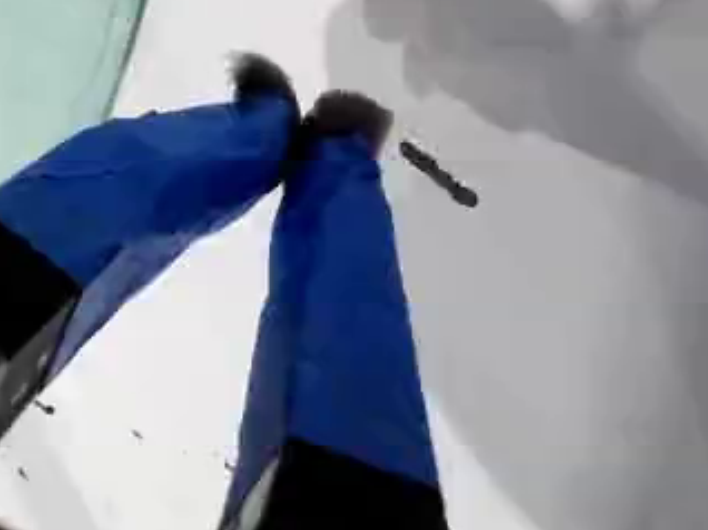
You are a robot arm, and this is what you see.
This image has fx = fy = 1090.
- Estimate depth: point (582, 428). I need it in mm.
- It's 190 mm away.
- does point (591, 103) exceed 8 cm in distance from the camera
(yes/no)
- yes
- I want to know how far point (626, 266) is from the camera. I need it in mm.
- 175 mm.
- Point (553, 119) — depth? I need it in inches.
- Its depth is about 6.9 in.
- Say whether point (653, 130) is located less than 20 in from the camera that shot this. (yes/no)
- yes
